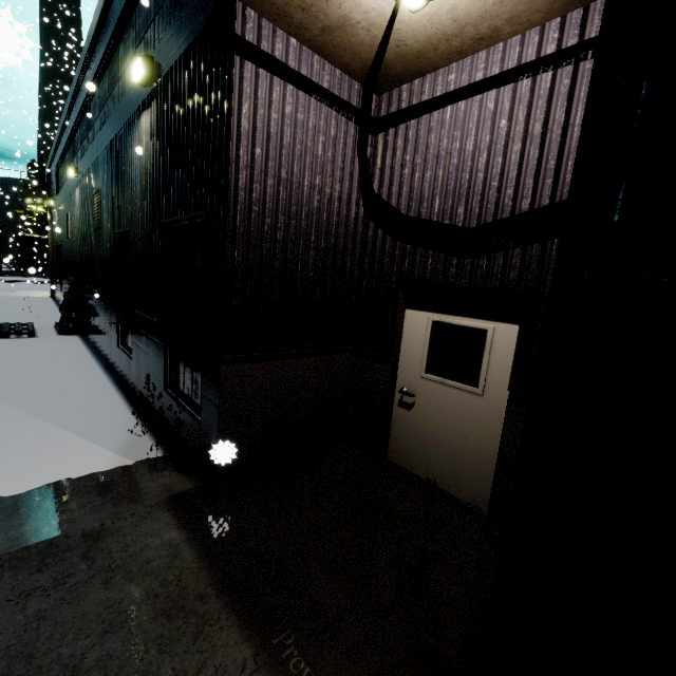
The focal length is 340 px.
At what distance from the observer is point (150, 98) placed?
519cm

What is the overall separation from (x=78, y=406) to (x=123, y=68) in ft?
22.5

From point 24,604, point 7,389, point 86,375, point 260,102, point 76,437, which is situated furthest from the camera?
point 86,375

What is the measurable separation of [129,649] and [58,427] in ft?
14.3

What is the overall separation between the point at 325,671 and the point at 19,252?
193 feet

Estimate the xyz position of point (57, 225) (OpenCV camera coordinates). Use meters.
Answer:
(-14.96, -6.00, 18.03)

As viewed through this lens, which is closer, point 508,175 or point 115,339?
point 508,175

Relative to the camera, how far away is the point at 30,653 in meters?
2.05

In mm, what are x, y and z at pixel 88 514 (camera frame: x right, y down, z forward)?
(-2403, 1702, 3252)

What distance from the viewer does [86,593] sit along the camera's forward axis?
246 centimetres

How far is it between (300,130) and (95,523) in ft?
14.7

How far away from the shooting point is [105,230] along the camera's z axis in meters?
8.27

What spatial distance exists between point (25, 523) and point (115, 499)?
69cm

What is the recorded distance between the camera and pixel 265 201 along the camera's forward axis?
3.69 metres

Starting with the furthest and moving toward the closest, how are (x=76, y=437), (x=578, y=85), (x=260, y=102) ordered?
1. (x=76, y=437)
2. (x=260, y=102)
3. (x=578, y=85)

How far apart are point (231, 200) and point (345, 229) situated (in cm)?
162

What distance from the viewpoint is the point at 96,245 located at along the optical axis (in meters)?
9.25

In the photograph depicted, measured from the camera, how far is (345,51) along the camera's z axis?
12.1 feet

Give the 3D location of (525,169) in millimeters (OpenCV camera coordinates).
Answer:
(1790, -1608, 3227)

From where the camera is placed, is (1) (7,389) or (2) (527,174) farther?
(1) (7,389)

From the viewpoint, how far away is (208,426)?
3994 millimetres

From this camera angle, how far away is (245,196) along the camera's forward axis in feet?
11.6

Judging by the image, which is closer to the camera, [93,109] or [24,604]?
[24,604]
